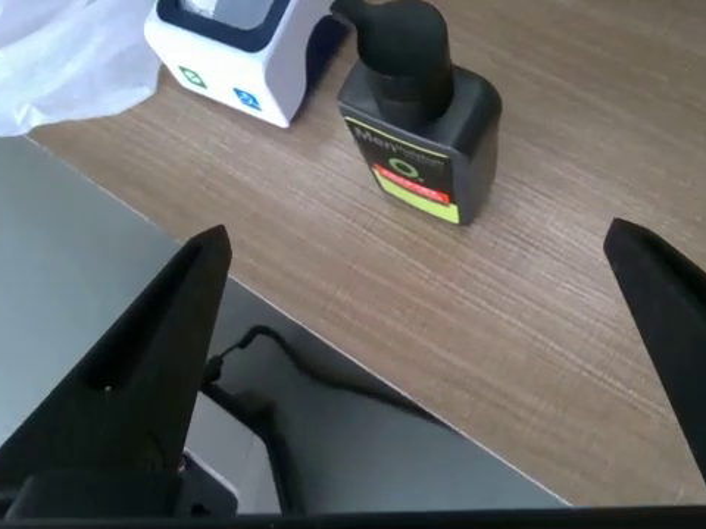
The real-world distance between pixel (x=53, y=306) and pixel (x=240, y=55) is approximately 115.9 centimetres.
In this photo, of pixel (x=46, y=293) and pixel (x=516, y=155), the one closer to the camera is pixel (x=516, y=155).
Pixel (x=53, y=306) is at a depth of 119.9 centimetres.
From where the picture was taken, pixel (x=456, y=412) is about 26.4 centimetres away.
Pixel (x=53, y=216) and pixel (x=240, y=55) differ in depth, and the closer of them is pixel (x=240, y=55).
A string stretched from pixel (x=456, y=412) to pixel (x=46, y=293) would measure 124.4 centimetres.
Pixel (x=218, y=34) lies at a distance from pixel (x=53, y=216) of about 117.8 centimetres.
